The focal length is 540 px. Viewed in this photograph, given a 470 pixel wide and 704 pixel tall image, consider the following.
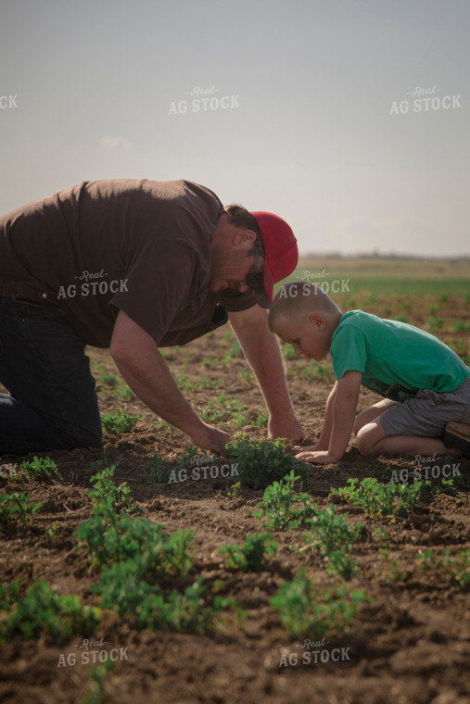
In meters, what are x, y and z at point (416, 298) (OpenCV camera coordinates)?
(7.19, -2.11, 21.31)

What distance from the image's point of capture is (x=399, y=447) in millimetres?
4484

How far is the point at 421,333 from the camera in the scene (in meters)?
4.60

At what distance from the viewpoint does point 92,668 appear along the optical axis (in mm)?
2047

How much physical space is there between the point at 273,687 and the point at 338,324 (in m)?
2.98

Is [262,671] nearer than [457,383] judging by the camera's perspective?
Yes

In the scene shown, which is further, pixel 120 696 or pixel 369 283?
pixel 369 283

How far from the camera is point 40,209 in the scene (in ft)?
13.9

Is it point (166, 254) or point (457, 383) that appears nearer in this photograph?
point (166, 254)

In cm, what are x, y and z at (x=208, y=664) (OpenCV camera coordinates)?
(-10, 119, 206)

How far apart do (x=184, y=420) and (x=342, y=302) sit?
15722mm

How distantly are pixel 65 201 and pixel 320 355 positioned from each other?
2.40 meters

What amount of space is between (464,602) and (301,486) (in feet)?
4.52

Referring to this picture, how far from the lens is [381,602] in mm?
2414

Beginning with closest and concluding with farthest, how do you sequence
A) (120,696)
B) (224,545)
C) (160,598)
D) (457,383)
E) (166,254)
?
(120,696)
(160,598)
(224,545)
(166,254)
(457,383)

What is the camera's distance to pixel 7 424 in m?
4.51

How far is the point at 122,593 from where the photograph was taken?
2.30 metres

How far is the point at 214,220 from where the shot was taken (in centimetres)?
401

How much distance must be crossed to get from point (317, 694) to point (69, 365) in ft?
10.8

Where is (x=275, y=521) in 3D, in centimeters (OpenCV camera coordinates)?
(24, 99, 315)

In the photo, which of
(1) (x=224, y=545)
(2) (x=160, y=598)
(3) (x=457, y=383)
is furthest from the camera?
(3) (x=457, y=383)

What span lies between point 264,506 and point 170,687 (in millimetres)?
1424

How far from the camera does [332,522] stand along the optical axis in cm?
285
